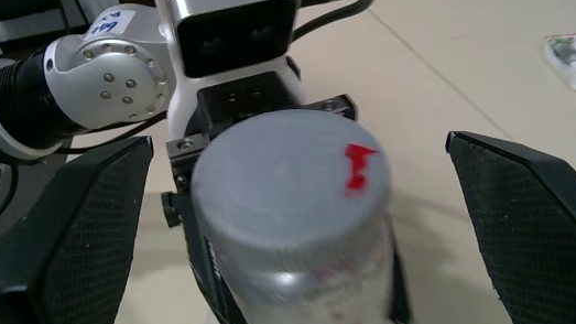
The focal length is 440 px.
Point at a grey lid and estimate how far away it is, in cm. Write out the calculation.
Pixel: (280, 205)
Endpoints: (192, 190), (388, 190)
Apparent span = 388 - 192 = 196 px
Actual span ≈ 4.3 cm
Depth = focal length · actual span / apparent span = 440 · 4.3 / 196 = 9.7 cm
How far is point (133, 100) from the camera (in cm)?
24.0
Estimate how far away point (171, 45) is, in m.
0.15
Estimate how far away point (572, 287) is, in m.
0.06
